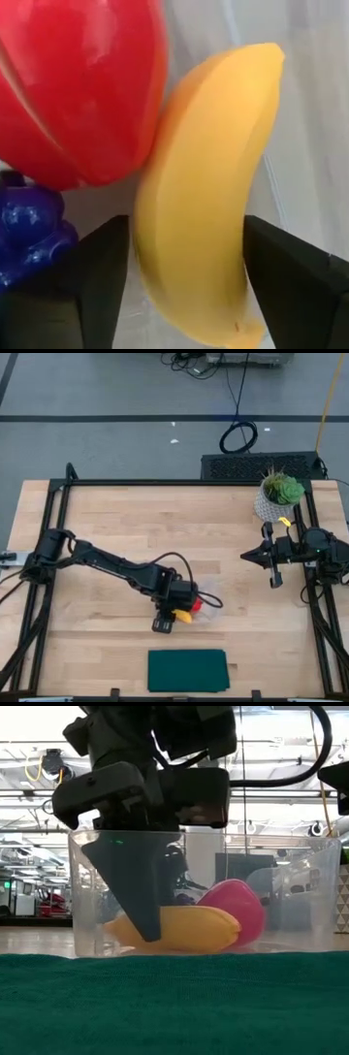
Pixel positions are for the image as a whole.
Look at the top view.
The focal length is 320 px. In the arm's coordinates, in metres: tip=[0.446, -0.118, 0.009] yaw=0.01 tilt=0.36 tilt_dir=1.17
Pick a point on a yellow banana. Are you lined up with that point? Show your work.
Yellow banana: at (194, 184)
Going straight down, the gripper lands at: (187, 232)
Error right in the image: about -0.003 m
Error up in the image: about 0.017 m
Image right, in the arm's axes = (cos(yaw), sin(yaw)) = (cos(0.01), sin(0.01)) = (1.000, 0.010)
Image up, in the arm's axes = (-sin(yaw), cos(yaw)) = (-0.010, 1.000)
Move = error right * image right + error up * image up = -0.003 * (1.000, 0.010) + 0.017 * (-0.010, 1.000) = (-0.003, 0.017) m
New position = tip + move = (0.446, -0.118) + (-0.003, 0.017) = (0.443, -0.101) m
Distance to move = sqrt((-0.003)^2 + 0.017^2) = 0.017 m
Lined up (within 0.02 m)? 0.017 < 0.02, so yes
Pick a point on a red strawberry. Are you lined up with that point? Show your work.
Red strawberry: at (40, 82)
Going straight down, the gripper lands at: (187, 232)
Error right in the image: about -0.040 m
Error up in the image: about 0.038 m
Image right, in the arm's axes = (cos(yaw), sin(yaw)) = (cos(0.01), sin(0.01)) = (1.000, 0.010)
Image up, in the arm's axes = (-sin(yaw), cos(yaw)) = (-0.010, 1.000)
Move = error right * image right + error up * image up = -0.040 * (1.000, 0.010) + 0.038 * (-0.010, 1.000) = (-0.040, 0.038) m
New position = tip + move = (0.446, -0.118) + (-0.040, 0.038) = (0.406, -0.080) m
Distance to move = sqrt((-0.040)^2 + 0.038^2) = 0.055 m
Lined up (within 0.02 m)? 0.055 >= 0.02, so no
